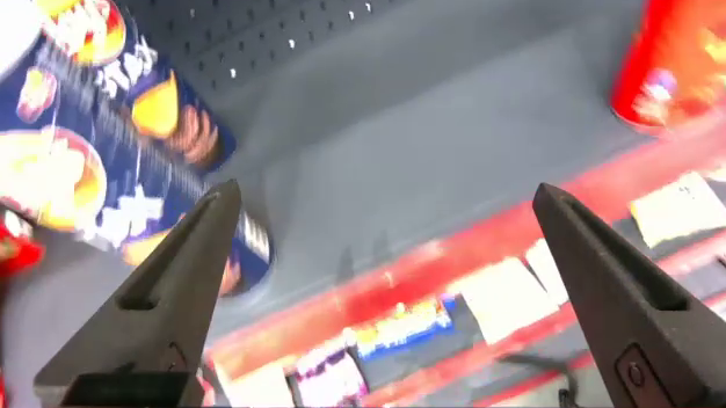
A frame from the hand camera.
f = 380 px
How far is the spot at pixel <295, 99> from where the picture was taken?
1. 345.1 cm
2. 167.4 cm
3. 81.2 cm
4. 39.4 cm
4
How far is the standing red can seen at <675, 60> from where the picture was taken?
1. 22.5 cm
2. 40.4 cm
1
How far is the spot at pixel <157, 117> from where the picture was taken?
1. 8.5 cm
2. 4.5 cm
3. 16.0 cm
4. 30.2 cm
4
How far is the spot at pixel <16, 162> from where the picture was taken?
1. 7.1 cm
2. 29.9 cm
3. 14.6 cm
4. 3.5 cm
3
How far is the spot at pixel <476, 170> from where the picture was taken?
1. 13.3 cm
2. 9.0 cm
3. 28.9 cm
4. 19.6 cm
3
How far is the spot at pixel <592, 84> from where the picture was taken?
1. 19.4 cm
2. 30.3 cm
2
